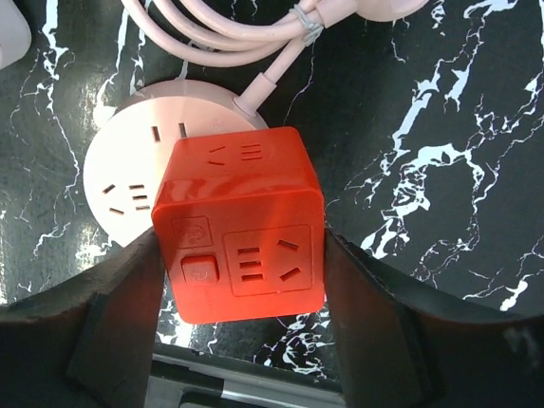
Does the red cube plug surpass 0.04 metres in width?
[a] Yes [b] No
[a] Yes
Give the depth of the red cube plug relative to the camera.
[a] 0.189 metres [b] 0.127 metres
[b] 0.127 metres
